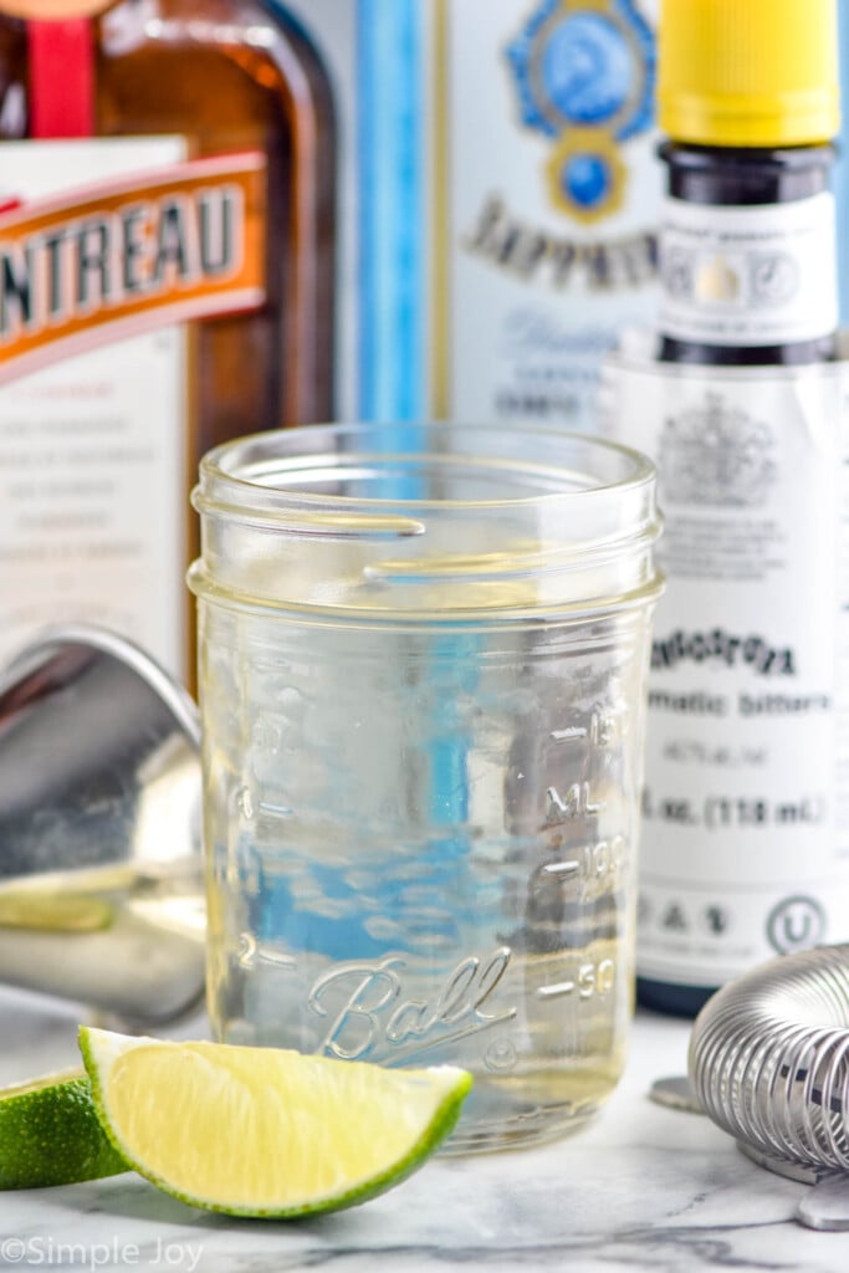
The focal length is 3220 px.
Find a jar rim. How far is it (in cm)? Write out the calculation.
Location: (318, 453)
Edges: (200, 471), (650, 464)
Size in pixels = √((650 − 200)² + (471 − 464)²) = 450 px
Physical size ≈ 7.2 cm
Distance = focal length × physical size ÷ size in pixels = 3220 × 7.2 ÷ 450 = 51.5 cm
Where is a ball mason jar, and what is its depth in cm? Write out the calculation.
Location: (429, 755)
Edges: (404, 429), (455, 1148)
Size in pixels = √((455 − 404)² + (1148 − 429)²) = 721 px
Physical size ≈ 10.6 cm
Distance = focal length × physical size ÷ size in pixels = 3220 × 10.6 ÷ 721 = 47.3 cm
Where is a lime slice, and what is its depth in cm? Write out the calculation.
Location: (267, 1121)
Edges: (96, 1107), (443, 1136)
Size in pixels = √((443 − 96)² + (1136 − 1107)²) = 348 px
Physical size ≈ 4.9 cm
Distance = focal length × physical size ÷ size in pixels = 3220 × 4.9 ÷ 348 = 45.3 cm
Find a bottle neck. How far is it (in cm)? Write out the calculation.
Location: (748, 257)
Edges: (746, 151), (751, 364)
Size in pixels = √((751 − 746)² + (364 − 151)²) = 213 px
Physical size ≈ 3.4 cm
Distance = focal length × physical size ÷ size in pixels = 3220 × 3.4 ÷ 213 = 51.4 cm
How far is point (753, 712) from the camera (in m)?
0.524
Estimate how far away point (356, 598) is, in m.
0.468
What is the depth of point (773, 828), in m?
0.527
